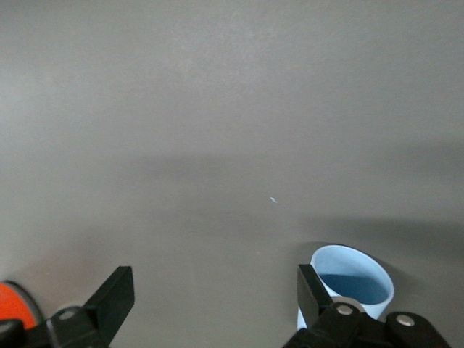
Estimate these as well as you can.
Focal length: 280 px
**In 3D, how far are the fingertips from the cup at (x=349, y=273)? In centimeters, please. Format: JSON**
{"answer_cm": 20.2}

